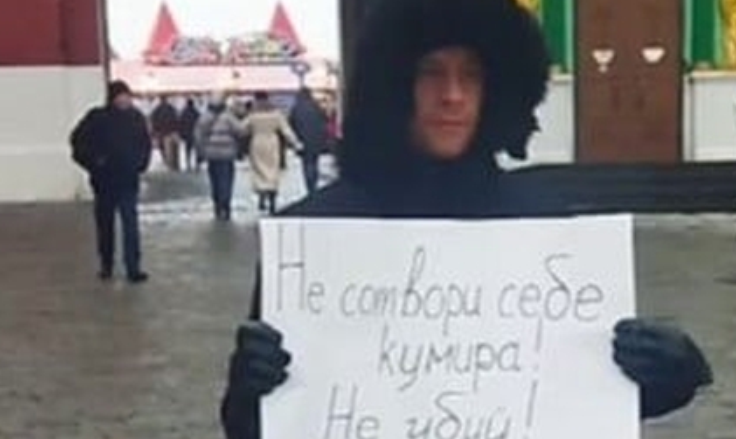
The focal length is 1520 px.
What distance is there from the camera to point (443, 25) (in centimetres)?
252

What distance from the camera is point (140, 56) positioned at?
78.5 metres

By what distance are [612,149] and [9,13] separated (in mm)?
10075

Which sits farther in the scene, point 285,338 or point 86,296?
point 86,296

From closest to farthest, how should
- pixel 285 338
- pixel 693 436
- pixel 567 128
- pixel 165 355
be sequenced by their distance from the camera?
1. pixel 285 338
2. pixel 693 436
3. pixel 165 355
4. pixel 567 128

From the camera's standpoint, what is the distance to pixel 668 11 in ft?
75.3

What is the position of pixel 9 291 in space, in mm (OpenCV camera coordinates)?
(-3125, 626, 13432)

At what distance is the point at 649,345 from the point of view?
2.50 meters

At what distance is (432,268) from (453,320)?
0.10 meters

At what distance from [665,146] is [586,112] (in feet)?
4.30

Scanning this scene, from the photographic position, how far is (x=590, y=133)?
76.2ft

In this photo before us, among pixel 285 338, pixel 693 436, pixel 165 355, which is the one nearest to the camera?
pixel 285 338

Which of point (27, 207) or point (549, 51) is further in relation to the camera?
point (27, 207)

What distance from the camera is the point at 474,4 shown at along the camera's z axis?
254cm

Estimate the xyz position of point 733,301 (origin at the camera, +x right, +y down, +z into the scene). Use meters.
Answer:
(2.78, 0.63, 11.47)

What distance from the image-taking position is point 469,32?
8.32ft

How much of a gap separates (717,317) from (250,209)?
13.6 meters

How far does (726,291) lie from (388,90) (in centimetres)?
998

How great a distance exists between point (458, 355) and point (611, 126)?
2097cm

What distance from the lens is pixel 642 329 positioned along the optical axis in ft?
8.25

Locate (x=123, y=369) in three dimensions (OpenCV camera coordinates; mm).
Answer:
(-1482, 912, 9295)

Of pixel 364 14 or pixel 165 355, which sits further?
pixel 165 355

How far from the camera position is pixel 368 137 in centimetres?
255
